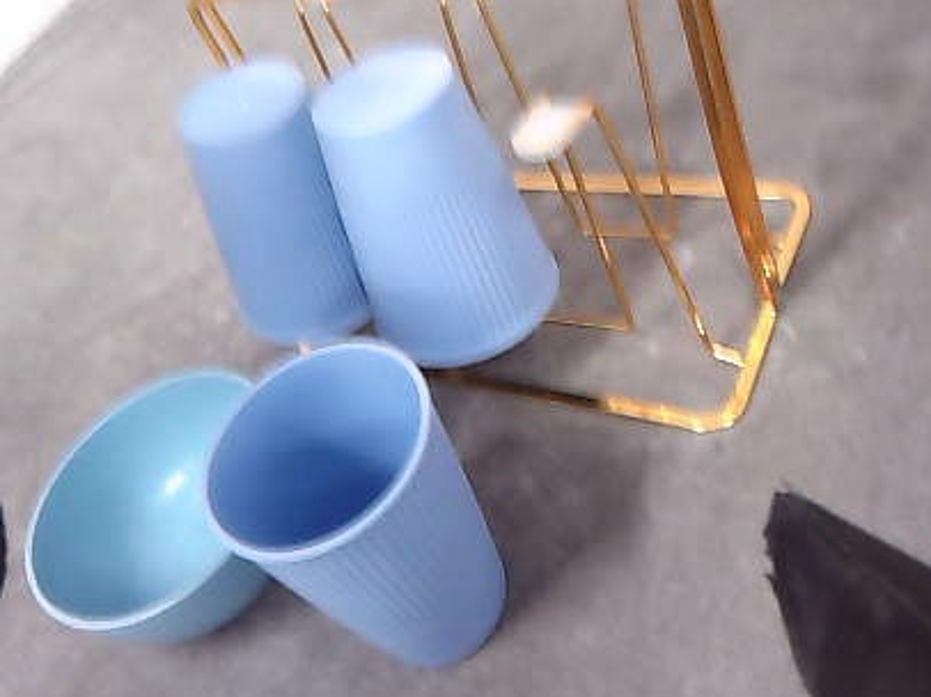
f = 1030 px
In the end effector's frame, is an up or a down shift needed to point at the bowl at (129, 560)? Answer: Down.
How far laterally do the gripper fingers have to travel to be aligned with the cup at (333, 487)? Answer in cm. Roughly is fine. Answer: 2 cm to the left.
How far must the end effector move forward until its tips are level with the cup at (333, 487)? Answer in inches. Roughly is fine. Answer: 9 in.
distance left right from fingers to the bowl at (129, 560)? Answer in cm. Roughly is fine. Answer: 11 cm to the left.
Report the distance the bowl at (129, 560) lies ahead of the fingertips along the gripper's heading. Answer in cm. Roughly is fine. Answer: 28 cm.
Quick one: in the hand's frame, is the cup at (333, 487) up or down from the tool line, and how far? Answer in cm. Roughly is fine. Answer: 14 cm down.
